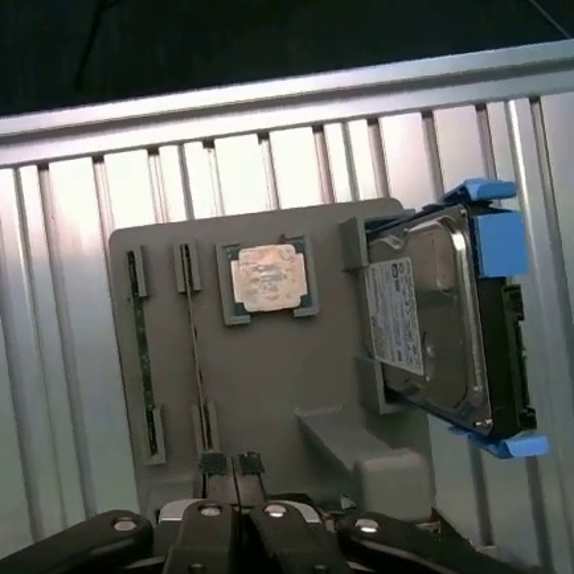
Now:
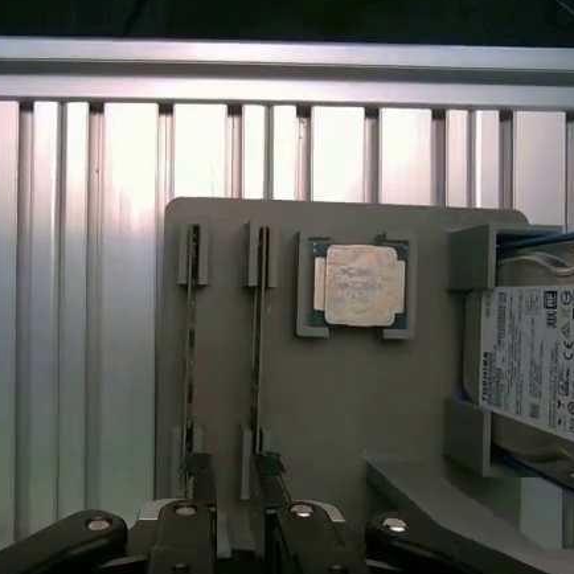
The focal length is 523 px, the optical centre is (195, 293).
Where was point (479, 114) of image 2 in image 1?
[350, 124]
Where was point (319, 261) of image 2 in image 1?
[234, 263]
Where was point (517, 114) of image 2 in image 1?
[381, 119]
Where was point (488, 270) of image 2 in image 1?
[361, 252]
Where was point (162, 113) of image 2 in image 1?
[96, 163]
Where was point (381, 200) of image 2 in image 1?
[281, 205]
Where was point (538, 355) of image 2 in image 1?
[395, 313]
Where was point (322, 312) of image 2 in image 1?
[242, 304]
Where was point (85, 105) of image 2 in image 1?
[33, 167]
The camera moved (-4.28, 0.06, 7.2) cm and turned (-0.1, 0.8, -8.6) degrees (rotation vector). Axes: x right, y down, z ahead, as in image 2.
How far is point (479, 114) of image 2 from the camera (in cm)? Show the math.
In image 1: (350, 124)
Lens distortion: small
Without the rotation = (350, 124) rotated by (0.1, -0.8, 8.6) degrees = (366, 148)
Shift in x = 366 − 479 = -113 px
Pixels from centre = 366 − 195 = 171 px
Depth = (focal length × move right − pixels from centre × move ahead) ÷ shift = (523 × (-4.28) − 171 × 7.2) ÷ (-113) = (-2238.44 − 1231.2) ÷ (-113) = -3469.64 ÷ (-113) = 30.7 cm
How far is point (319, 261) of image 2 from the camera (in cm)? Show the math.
In image 1: (234, 263)
Lens distortion: small
Without the rotation = (234, 263) rotated by (0.1, -0.8, 8.6) degrees = (231, 268)
Shift in x = 231 − 319 = -88 px
Pixels from centre = 231 − 195 = 36 px
Depth = (focal length × move right − pixels from centre × move ahead) ÷ shift = (523 × (-4.28) − 36 × 7.2) ÷ (-88) = (-2238.44 − 259.2) ÷ (-88) = -2497.64 ÷ (-88) = 28.4 cm
